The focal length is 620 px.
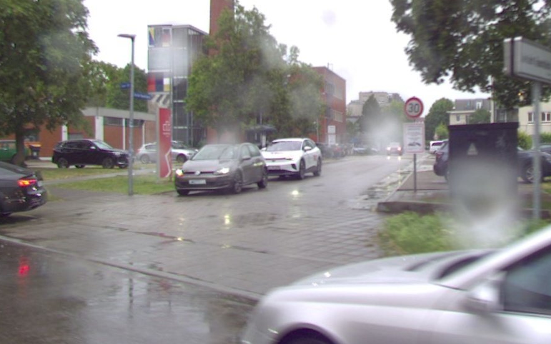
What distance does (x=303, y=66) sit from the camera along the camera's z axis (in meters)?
42.4

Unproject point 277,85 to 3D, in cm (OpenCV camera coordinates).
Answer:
(15, -485, 3559)

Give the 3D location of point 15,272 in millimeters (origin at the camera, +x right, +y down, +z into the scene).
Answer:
(-6708, 2522, 17199)

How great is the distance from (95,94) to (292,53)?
15.0 meters

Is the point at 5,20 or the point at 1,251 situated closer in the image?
the point at 1,251

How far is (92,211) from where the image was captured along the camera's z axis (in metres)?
15.6

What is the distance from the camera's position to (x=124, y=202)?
17.3 metres

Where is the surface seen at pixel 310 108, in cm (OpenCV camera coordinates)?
(250, -425, 4251)

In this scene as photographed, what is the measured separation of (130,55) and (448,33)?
11.6 metres

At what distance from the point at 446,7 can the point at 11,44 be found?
13398 mm

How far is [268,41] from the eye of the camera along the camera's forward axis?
34794 millimetres

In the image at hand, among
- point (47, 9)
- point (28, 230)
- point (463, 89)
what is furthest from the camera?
point (47, 9)

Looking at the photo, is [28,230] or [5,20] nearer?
[28,230]

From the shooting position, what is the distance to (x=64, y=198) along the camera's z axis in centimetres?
1937

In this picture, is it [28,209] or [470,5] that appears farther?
[28,209]

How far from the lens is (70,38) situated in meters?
18.7

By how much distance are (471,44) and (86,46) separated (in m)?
12.6

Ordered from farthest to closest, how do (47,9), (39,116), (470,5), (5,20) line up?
1. (39,116)
2. (47,9)
3. (5,20)
4. (470,5)

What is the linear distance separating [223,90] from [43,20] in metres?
18.5

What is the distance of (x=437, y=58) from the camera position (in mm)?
11283

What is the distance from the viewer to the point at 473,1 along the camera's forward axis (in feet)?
28.9

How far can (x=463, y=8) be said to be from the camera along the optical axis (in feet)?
29.4

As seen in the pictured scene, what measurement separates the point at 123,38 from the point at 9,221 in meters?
6.46
